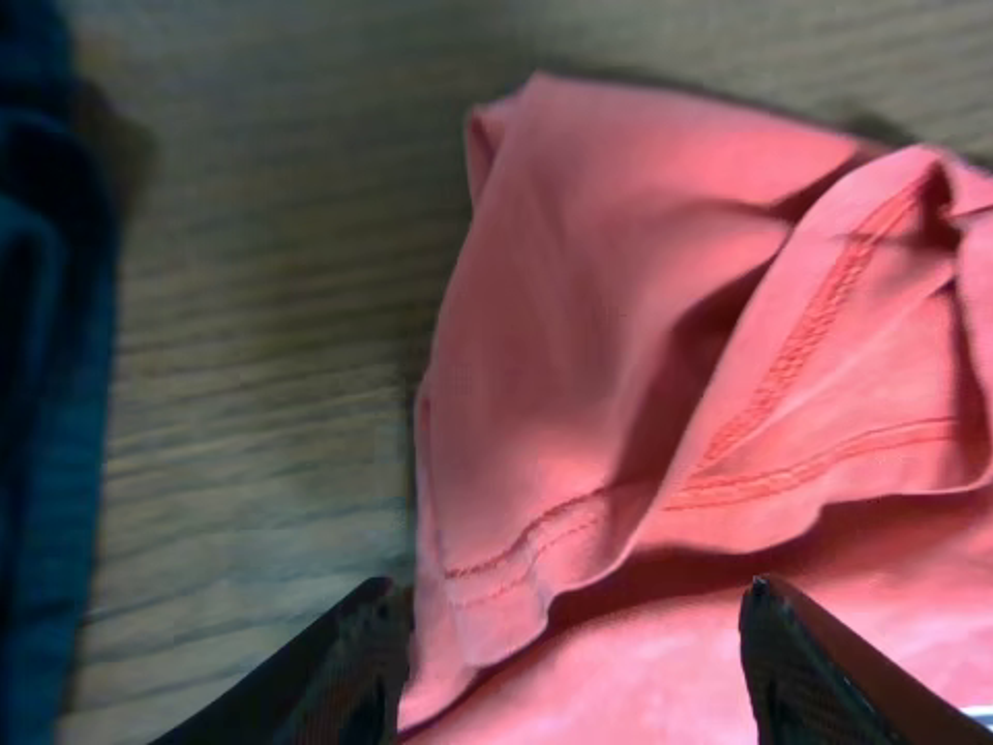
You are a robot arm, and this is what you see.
(1) How far forward, along the gripper's axis, is the orange-red garment at pixel (830,361) from the tips of the jaws? Use inches. Digits only.
Solution: 2.3
(2) Vertical offset of the orange-red garment at pixel (830,361) w.r.t. gripper axis, gripper frame. Use inches.
Solution: 0.5 up
(3) Looking at the image, how far left or right of the fingertips is the orange-red garment at pixel (830,361)? Use inches.
Solution: 2.2 to the right
